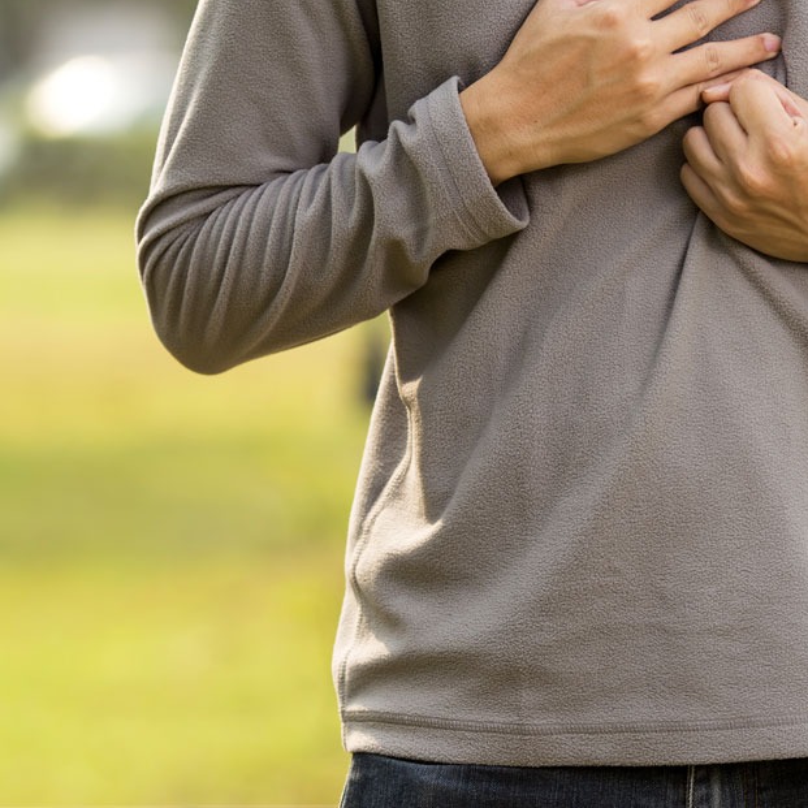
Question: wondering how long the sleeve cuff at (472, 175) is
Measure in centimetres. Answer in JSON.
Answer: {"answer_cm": 10}

